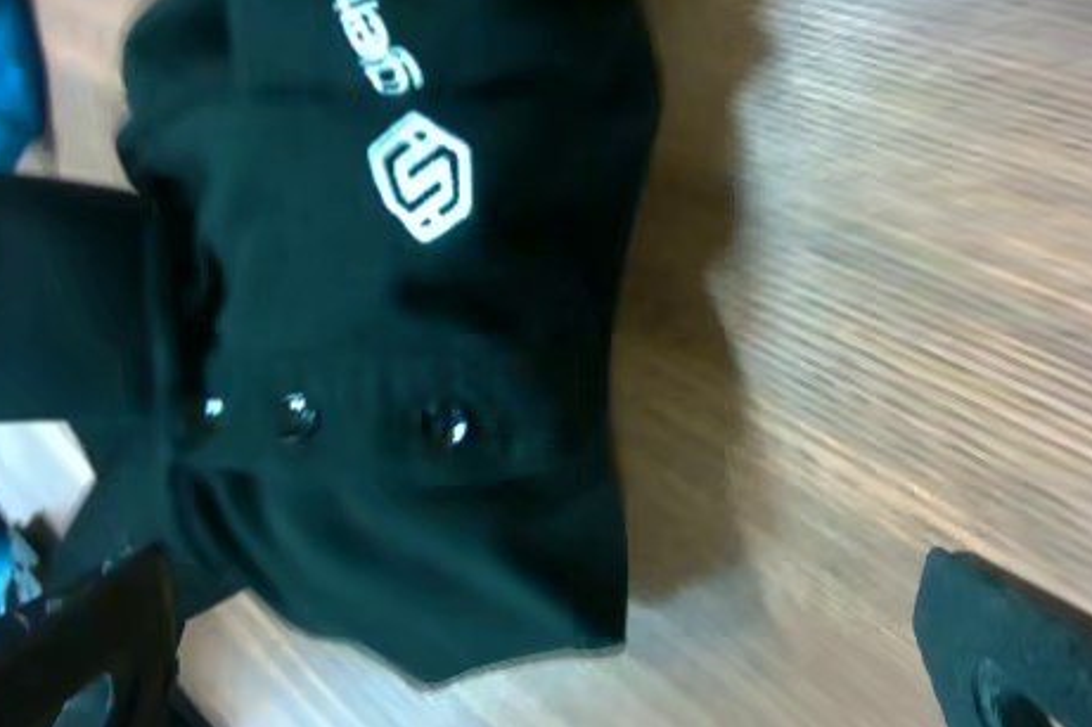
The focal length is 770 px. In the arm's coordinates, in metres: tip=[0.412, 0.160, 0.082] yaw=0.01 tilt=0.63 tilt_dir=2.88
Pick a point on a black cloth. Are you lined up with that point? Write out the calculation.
Black cloth: pixel (392, 72)
Spot straight below the gripper: (814, 372)
Gap right in the image ≈ -0.067 m
Gap up in the image ≈ 0.063 m
Image right, in the arm's axes = (cos(yaw), sin(yaw)) = (cos(0.01), sin(0.01)) = (1.000, 0.010)
Image up, in the arm's axes = (-sin(yaw), cos(yaw)) = (-0.010, 1.000)
Move = gap right × image right + gap up × image up = -0.067 × (1.000, 0.010) + 0.063 × (-0.010, 1.000) = (-0.068, 0.062) m
New position = tip + move = (0.412, 0.160) + (-0.068, 0.062) = (0.344, 0.222) m
Length of the move = √((-0.068)² + 0.062²) = 0.092 m
Lined up (within 0.02 m)? 0.092 ≥ 0.02, so no
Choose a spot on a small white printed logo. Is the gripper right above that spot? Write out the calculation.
Small white printed logo: pixel (418, 155)
Spot straight below the gripper: (814, 372)
Gap right in the image ≈ -0.063 m
Gap up in the image ≈ 0.048 m
Image right, in the arm's axes = (cos(yaw), sin(yaw)) = (cos(0.01), sin(0.01)) = (1.000, 0.010)
Image up, in the arm's axes = (-sin(yaw), cos(yaw)) = (-0.010, 1.000)
Move = gap right × image right + gap up × image up = -0.063 × (1.000, 0.010) + 0.048 × (-0.010, 1.000) = (-0.063, 0.047) m
New position = tip + move = (0.412, 0.160) + (-0.063, 0.047) = (0.349, 0.207) m
Length of the move = √((-0.063)² + 0.047²) = 0.079 m
Lined up (within 0.02 m)? 0.079 ≥ 0.02, so no
